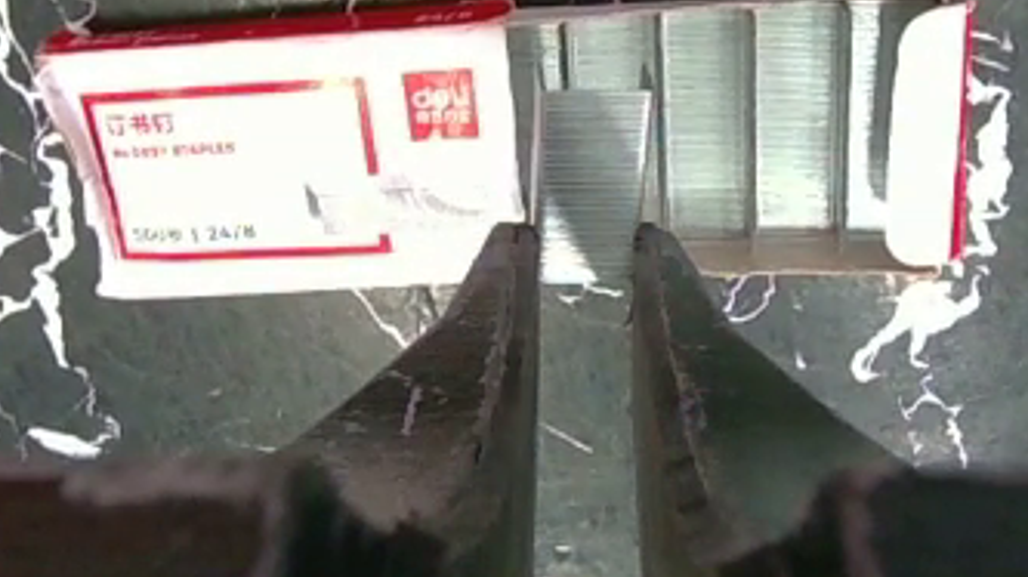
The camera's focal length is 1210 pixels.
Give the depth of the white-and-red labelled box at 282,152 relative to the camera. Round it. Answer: 17 centimeters
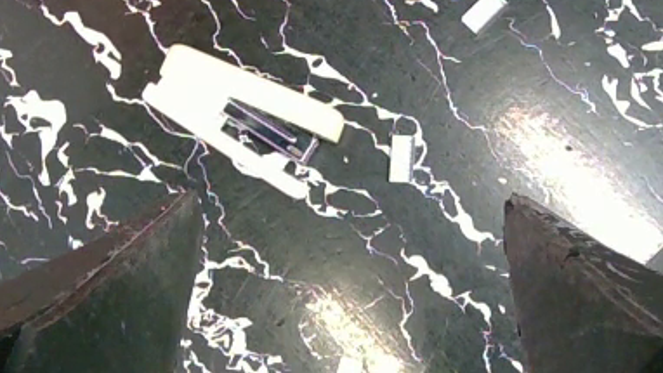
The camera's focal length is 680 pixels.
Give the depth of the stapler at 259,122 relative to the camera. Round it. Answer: 37 centimeters
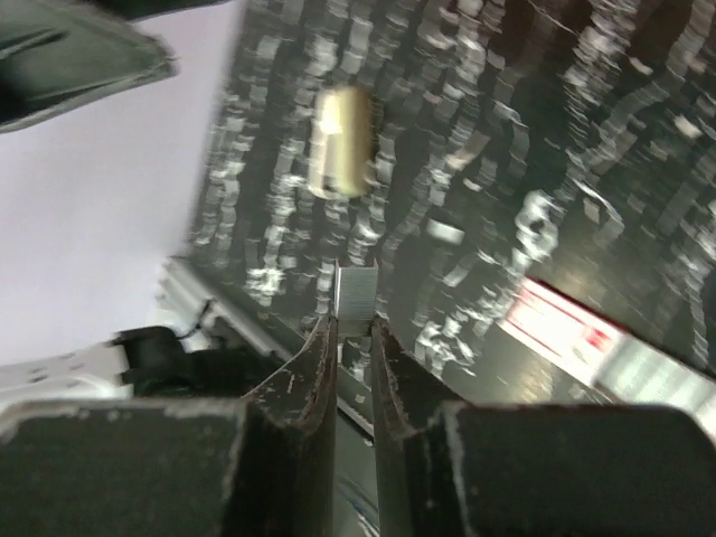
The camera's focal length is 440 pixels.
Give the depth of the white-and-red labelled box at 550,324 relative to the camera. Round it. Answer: 28 centimeters
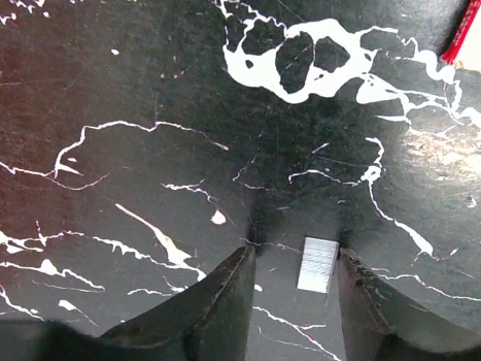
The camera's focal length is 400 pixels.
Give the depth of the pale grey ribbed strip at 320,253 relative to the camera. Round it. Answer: 15 centimeters
